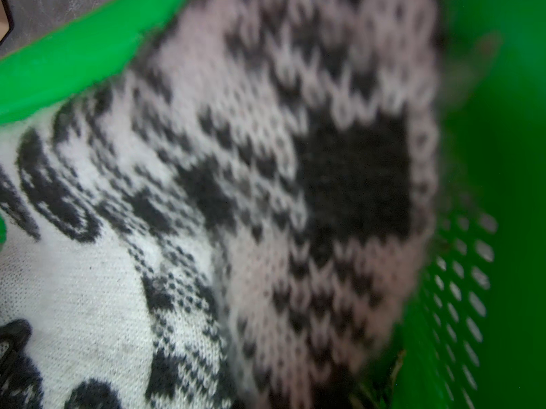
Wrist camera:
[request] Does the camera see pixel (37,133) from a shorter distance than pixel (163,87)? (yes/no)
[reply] No
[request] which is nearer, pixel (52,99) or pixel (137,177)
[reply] pixel (137,177)
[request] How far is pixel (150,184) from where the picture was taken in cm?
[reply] 7.8
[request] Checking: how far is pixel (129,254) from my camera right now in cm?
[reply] 12.7
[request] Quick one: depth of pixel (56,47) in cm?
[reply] 9.3
